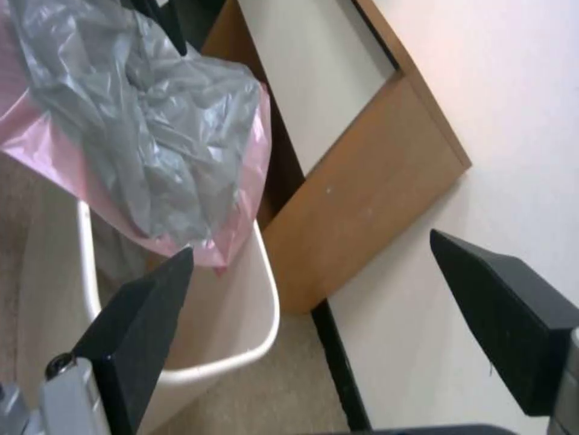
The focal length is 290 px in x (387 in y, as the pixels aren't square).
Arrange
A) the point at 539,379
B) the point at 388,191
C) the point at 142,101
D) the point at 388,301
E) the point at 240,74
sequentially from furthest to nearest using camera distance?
the point at 388,301 > the point at 388,191 > the point at 240,74 > the point at 142,101 > the point at 539,379

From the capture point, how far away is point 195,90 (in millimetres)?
274

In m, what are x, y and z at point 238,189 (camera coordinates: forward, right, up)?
(0.269, -0.044, 0.021)

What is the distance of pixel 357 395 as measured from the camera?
0.659 m

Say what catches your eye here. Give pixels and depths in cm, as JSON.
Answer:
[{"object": "bag", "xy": [139, 132], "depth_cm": 21.6}]

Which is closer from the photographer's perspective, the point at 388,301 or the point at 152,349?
the point at 152,349

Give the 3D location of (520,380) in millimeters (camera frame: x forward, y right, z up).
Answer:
(79, 64, -33)

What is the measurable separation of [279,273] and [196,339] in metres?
0.232

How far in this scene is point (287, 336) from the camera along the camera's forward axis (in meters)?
0.663

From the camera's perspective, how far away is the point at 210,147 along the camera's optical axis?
260mm

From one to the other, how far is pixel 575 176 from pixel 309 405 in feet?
1.820

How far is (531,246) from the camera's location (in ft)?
1.571

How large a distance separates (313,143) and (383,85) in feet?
0.334

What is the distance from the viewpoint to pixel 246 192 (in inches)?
10.90

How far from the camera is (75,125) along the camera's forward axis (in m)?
0.181

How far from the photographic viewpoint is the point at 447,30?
603 mm

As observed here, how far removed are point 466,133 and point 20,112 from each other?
639 mm

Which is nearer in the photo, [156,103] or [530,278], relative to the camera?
[530,278]
